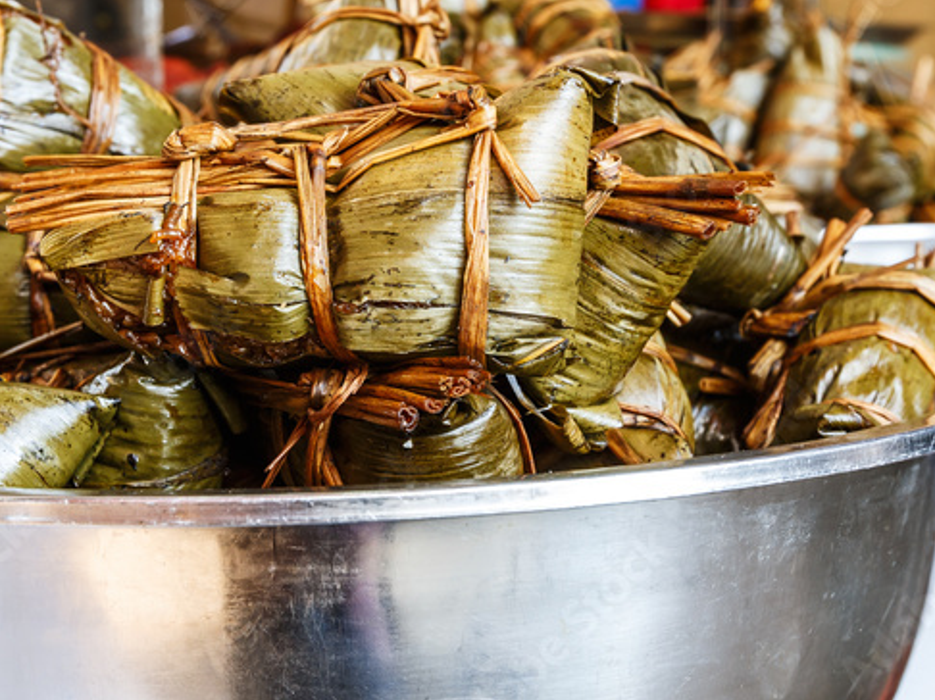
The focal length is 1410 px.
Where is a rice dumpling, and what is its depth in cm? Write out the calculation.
Location: (354, 231)
Edge pixels: (43, 254), (735, 202)
Size in pixels = sqrt((735 - 43)^2 + (254 - 202)^2) = 694 px
Actual size: about 15.5 cm
Distance = focal length * actual size / size in pixels = 1410 * 15.5 / 694 = 31.5 cm
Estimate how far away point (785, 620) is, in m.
0.327
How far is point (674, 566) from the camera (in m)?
0.310
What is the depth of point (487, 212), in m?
0.313
